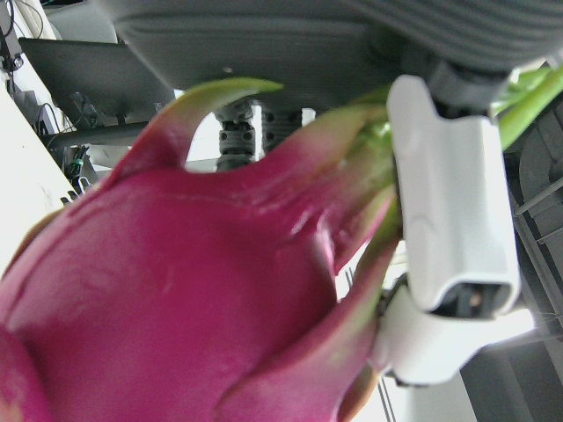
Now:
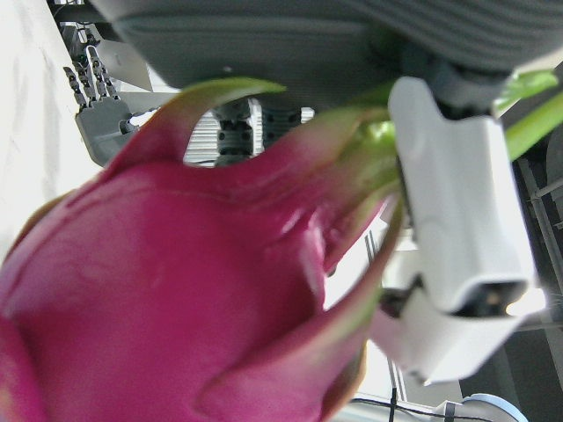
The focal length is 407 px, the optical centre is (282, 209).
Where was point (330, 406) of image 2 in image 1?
on the gripper
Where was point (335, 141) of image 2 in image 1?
moved
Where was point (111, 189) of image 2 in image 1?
moved
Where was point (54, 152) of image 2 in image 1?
hidden
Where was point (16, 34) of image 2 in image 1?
[19, 188]
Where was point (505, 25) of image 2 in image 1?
on the gripper
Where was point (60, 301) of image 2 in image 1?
moved
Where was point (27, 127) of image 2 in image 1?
hidden
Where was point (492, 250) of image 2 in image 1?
moved
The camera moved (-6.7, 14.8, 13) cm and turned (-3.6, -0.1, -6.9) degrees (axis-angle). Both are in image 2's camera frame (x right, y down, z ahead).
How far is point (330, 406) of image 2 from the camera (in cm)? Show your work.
In image 1: it moves with the camera, so can't triangulate
Depth ~ 10.5 cm
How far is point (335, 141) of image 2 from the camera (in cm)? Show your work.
In image 1: it moved, so can't triangulate
Depth ~ 9.7 cm
